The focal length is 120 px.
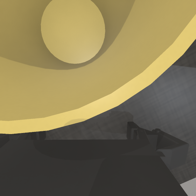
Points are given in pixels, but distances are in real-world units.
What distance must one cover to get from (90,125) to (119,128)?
0.109 ft

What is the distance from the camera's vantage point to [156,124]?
0.142 m

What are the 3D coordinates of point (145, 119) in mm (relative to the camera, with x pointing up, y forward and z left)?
(-24, 140, -54)

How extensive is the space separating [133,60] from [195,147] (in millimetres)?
178

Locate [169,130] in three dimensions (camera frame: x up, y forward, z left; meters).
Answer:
(-0.038, 0.145, -0.084)

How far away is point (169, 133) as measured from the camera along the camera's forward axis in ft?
0.478

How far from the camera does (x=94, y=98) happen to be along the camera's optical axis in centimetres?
2.6

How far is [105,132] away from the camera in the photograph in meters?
0.142

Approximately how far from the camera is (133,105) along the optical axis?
0.135 metres

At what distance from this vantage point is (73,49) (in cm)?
11.5

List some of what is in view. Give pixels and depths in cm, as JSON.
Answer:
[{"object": "cup", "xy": [76, 39], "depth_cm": 11.3}]

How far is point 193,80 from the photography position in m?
0.131

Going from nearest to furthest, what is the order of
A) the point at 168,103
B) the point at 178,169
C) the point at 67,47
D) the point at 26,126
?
the point at 26,126 → the point at 67,47 → the point at 168,103 → the point at 178,169

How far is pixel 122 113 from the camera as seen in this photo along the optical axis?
0.137m

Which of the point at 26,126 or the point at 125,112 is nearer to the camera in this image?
the point at 26,126

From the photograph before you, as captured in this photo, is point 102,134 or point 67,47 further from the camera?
point 102,134

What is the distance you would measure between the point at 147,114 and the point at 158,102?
17mm
